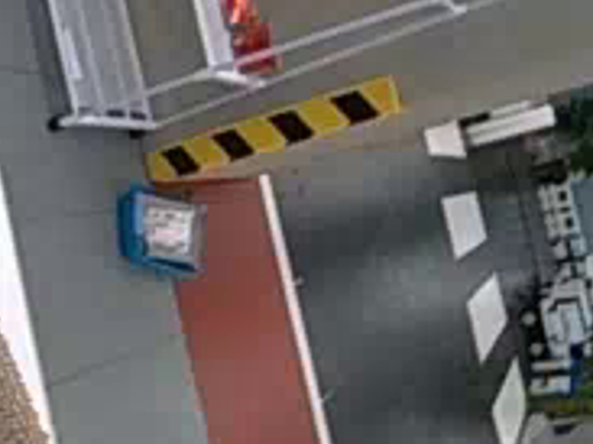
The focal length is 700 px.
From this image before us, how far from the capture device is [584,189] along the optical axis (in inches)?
524.86

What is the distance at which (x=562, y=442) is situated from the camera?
8555mm

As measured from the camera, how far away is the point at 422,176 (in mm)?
5991

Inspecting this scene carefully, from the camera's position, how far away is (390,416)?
12.733 feet

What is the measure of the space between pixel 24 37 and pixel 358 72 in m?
0.899

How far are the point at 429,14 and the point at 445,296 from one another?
4.182 m

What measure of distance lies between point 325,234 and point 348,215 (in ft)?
1.425

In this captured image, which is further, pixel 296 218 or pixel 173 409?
pixel 296 218

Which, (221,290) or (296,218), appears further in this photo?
(296,218)

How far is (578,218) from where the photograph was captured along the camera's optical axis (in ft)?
43.718

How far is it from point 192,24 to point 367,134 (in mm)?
648

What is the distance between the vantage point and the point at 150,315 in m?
2.046

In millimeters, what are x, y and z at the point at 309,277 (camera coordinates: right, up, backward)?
(46, -253, -3285)

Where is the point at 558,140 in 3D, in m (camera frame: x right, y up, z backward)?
(4.527, 1.430, -13.389)

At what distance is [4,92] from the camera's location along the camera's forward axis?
1681 mm

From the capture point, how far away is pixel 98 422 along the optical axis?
5.657 feet

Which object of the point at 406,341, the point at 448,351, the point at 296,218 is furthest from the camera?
the point at 448,351

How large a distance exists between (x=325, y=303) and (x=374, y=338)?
65.8cm

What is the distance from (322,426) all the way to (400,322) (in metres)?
1.538

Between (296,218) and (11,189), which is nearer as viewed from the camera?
(11,189)

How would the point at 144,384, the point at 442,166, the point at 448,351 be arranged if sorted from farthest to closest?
the point at 442,166
the point at 448,351
the point at 144,384

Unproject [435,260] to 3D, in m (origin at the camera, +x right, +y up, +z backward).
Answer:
(1.051, -0.305, -5.757)

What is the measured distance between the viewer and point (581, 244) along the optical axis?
13297mm
